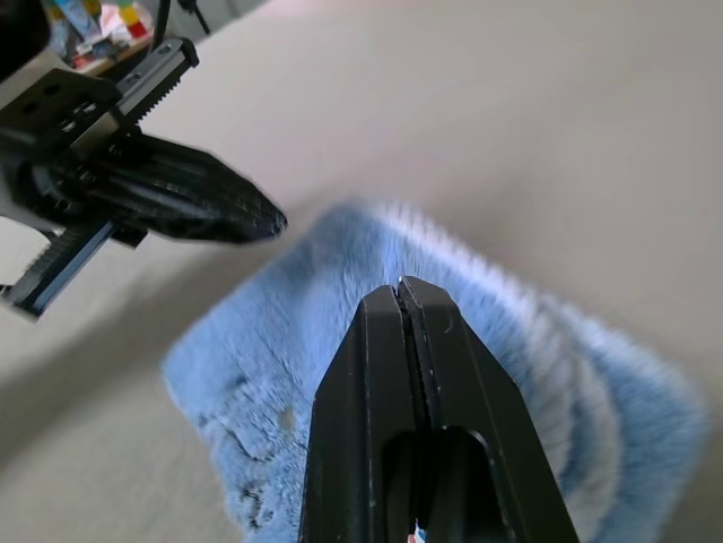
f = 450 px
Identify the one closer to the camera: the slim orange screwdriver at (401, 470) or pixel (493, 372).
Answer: Not found.
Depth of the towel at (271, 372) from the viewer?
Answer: 14.7 cm.
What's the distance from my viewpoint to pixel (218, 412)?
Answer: 15.4 cm.
